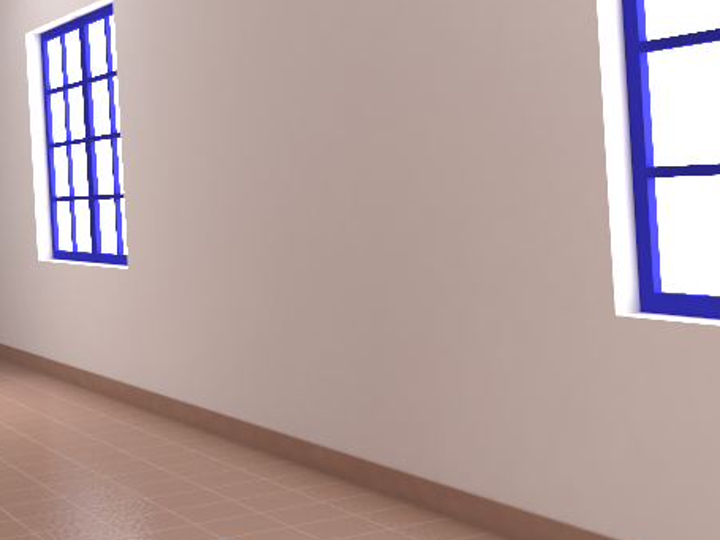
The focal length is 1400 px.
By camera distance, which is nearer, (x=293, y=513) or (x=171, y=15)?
(x=293, y=513)

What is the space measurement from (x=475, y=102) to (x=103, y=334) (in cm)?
396

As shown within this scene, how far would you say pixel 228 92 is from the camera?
598 centimetres

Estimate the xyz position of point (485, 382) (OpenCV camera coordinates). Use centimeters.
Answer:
(39, 35, 441)

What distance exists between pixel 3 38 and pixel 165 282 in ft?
10.4

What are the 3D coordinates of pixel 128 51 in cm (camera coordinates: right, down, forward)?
(-118, -111, 706)

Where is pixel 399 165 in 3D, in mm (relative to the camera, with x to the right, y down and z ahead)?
(134, -355, 4758)

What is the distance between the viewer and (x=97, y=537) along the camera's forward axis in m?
4.61

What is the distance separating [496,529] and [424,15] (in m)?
1.64

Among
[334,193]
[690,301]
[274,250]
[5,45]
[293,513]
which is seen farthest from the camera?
[5,45]

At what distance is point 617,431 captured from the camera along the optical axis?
12.6 feet

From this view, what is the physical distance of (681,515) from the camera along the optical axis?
3.66 meters

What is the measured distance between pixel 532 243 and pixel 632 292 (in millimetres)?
389

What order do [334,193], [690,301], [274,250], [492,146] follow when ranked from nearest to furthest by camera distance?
1. [690,301]
2. [492,146]
3. [334,193]
4. [274,250]

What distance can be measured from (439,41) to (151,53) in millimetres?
2657

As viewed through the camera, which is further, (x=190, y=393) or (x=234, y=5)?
(x=190, y=393)

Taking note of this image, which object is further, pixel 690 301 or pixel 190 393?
pixel 190 393

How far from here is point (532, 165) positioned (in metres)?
4.09

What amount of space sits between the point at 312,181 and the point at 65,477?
1.54 meters

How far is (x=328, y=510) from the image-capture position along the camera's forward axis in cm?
482

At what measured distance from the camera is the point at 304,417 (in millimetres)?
5575

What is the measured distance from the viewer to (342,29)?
5.03 metres

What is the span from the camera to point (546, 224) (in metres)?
4.05
